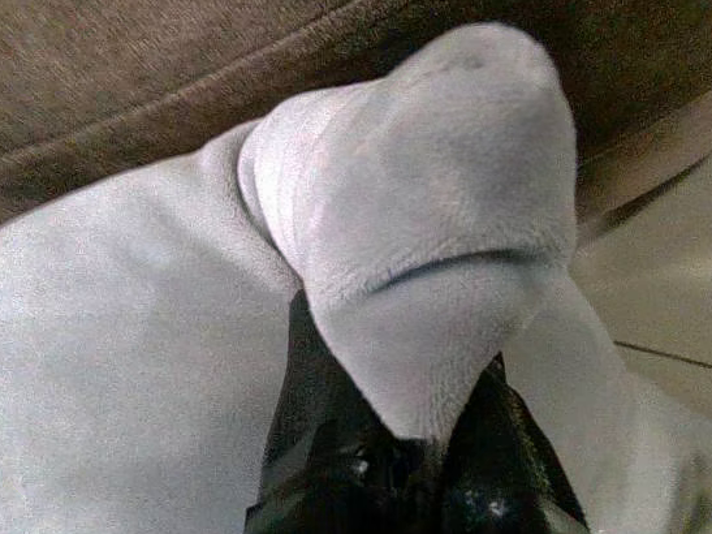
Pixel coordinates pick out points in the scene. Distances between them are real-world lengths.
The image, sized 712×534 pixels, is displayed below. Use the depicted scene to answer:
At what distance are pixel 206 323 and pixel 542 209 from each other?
0.065 metres

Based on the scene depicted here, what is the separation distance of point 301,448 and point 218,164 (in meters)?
0.063

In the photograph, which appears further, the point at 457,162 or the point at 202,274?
the point at 202,274

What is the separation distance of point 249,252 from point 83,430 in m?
0.042

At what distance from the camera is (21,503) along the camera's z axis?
0.088 metres

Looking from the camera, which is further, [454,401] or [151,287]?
[151,287]

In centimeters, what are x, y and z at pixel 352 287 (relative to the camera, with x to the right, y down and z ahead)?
(0.0, 0.2, 5.7)

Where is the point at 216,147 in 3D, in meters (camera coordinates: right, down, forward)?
(-0.029, -0.025, 0.109)

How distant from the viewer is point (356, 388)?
0.200 feet

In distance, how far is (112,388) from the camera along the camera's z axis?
0.092 m

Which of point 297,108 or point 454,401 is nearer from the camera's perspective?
point 454,401

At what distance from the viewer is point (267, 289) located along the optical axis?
0.325ft

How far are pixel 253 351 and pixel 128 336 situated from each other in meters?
0.023

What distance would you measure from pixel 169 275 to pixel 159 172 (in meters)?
0.024

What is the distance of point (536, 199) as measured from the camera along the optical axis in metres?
0.057

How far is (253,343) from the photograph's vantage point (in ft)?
0.317

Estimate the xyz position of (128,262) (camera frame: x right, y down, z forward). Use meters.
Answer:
(-0.044, -0.001, 0.100)

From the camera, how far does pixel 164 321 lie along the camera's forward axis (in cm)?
9.7

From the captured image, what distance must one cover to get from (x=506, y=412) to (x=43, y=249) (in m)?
0.091

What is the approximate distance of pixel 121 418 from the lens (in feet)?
0.298

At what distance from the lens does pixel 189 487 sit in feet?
0.288
